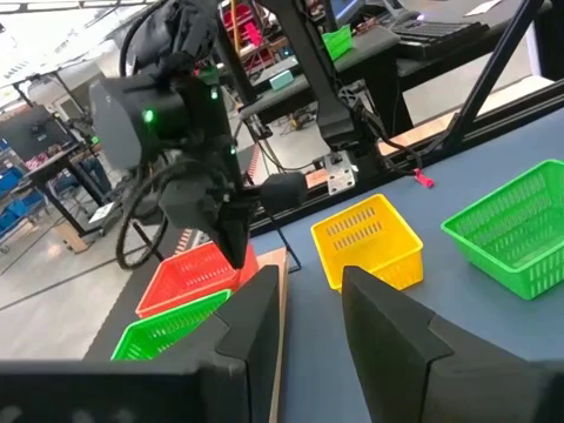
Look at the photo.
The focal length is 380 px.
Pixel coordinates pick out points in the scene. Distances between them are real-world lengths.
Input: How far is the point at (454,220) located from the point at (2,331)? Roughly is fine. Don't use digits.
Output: one hundred forty-seven inches
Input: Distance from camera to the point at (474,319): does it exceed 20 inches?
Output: nope
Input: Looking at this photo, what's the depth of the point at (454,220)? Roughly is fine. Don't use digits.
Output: seventeen inches
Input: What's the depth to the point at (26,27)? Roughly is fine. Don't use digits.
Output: one hundred fifty-seven inches
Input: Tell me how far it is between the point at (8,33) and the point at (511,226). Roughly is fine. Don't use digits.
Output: two hundred inches
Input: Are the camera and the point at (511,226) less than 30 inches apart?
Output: yep
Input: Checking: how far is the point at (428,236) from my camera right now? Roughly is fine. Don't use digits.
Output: twenty inches
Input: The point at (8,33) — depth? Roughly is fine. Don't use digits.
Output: one hundred fifty-six inches
